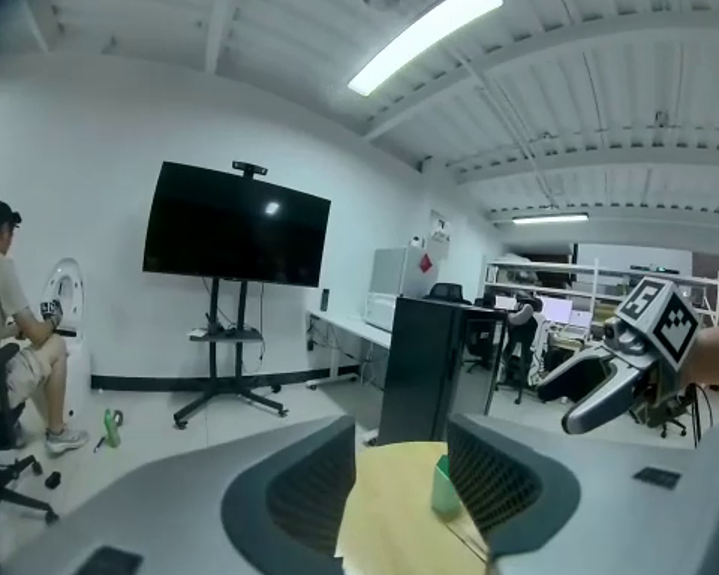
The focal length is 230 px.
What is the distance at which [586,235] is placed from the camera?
188.43 inches

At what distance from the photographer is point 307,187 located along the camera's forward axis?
3.484m

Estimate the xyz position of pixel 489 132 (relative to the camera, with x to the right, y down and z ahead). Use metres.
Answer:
(2.221, -2.919, 3.281)

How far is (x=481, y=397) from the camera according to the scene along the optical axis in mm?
1310

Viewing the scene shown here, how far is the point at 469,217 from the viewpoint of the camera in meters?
5.704

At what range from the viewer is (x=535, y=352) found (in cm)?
295.7

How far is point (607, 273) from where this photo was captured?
3.859 metres

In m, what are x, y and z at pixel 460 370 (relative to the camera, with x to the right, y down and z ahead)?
(0.555, 0.471, 1.133)

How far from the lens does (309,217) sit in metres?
2.667

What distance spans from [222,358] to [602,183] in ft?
26.424

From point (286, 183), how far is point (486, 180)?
14.054 ft

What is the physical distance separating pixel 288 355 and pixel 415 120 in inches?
178.79

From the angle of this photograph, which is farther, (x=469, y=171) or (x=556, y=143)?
(x=469, y=171)

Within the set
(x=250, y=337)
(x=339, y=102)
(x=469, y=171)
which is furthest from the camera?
(x=469, y=171)

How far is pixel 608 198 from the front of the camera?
3.489 meters

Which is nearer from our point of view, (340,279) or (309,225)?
(309,225)

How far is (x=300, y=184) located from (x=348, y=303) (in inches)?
81.29

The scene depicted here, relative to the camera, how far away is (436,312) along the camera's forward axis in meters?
1.192

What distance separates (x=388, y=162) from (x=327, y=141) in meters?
1.341

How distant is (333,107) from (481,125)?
8.608 feet

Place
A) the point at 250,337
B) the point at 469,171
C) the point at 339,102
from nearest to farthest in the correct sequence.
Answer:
the point at 250,337, the point at 339,102, the point at 469,171

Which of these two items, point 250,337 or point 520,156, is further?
point 520,156

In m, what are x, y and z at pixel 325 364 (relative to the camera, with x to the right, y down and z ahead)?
(-0.592, 1.288, 3.747)
